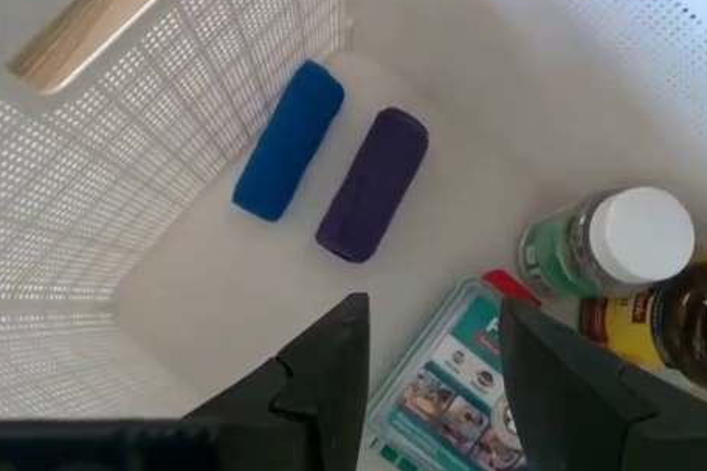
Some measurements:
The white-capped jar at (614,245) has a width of 5.7 cm.
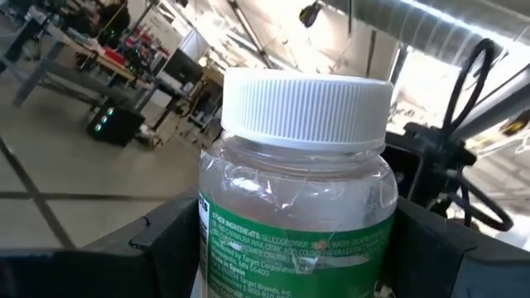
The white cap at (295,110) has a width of 1.7 cm.
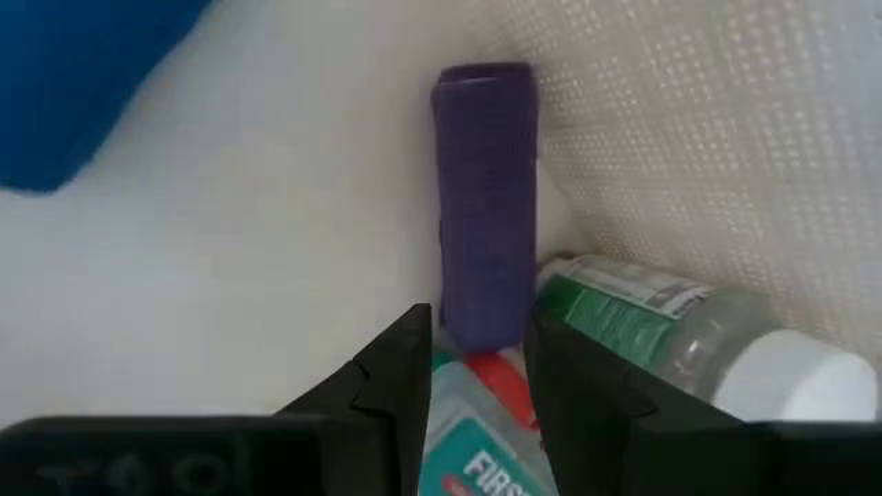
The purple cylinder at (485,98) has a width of 3.4 cm.
